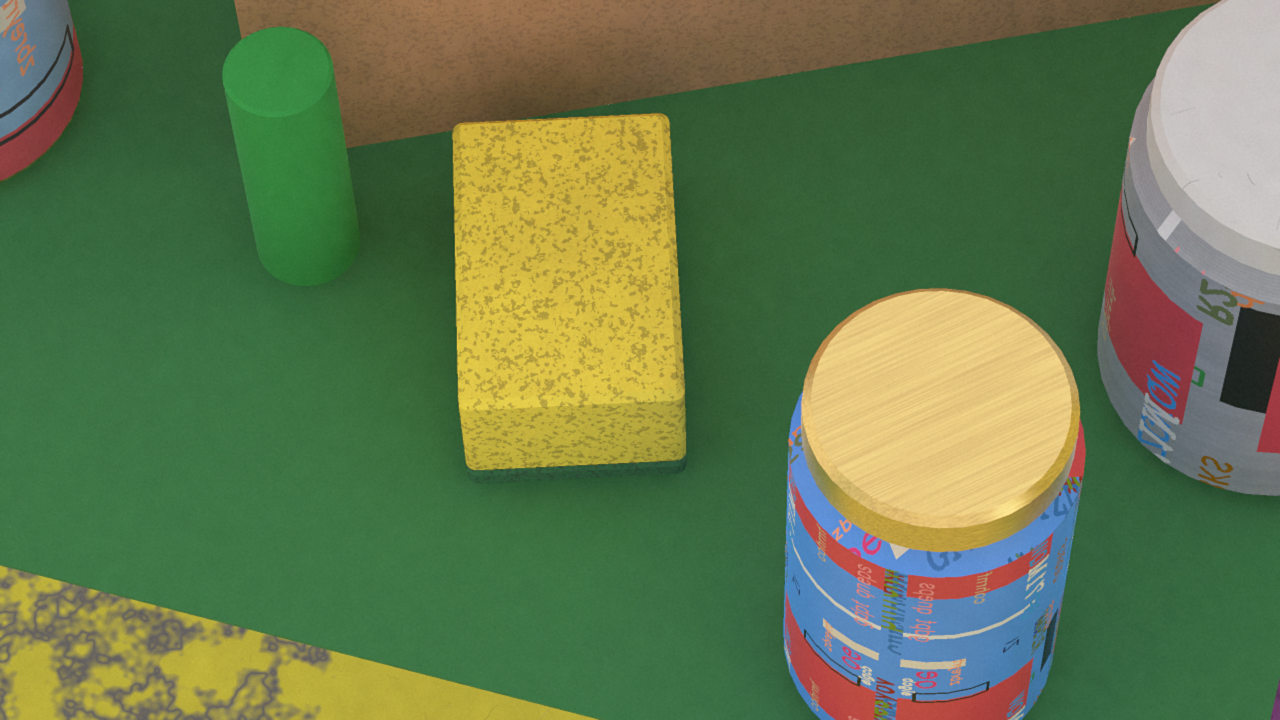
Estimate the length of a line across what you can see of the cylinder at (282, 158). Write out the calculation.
True size ≈ 2.7 cm
Edge pixels: (240, 167), (345, 145)
Apparent size = √((345 - 240)² + (167 - 145)²) = 107 px
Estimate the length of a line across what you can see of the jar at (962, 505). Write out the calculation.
True size ≈ 6.5 cm
Edge pixels: (787, 501), (1077, 509)
Apparent size = √((1077 - 787)² + (509 - 501)²) = 290 px
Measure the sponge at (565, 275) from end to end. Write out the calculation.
True size ≈ 9.4 cm
Edge pixels: (558, 118), (575, 478)
Apparent size = √((575 - 558)² + (478 - 118)²) = 360 px
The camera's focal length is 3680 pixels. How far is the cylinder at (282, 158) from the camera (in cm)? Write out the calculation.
Distance = focal length × true size / apparent size = 3680 × 2.7 / 107 = 92.9 cm
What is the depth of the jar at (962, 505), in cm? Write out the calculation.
Distance = focal length × true size / apparent size = 3680 × 6.5 / 290 = 82.5 cm
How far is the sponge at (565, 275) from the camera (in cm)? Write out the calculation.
Distance = focal length × true size / apparent size = 3680 × 9.4 / 360 = 96.1 cm
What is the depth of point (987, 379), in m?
0.817
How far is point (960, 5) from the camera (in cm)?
99.7
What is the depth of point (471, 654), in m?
0.920
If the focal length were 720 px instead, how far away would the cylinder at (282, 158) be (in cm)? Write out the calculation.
Distance = focal length × true size / apparent size = 720 × 2.7 / 107 = 18.2 cm
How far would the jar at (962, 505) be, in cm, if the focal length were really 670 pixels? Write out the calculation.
Distance = focal length × true size / apparent size = 670 × 6.5 / 290 = 15.0 cm
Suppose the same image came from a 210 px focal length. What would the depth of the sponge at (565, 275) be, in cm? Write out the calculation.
Distance = focal length × true size / apparent size = 210 × 9.4 / 360 = 5.5 cm
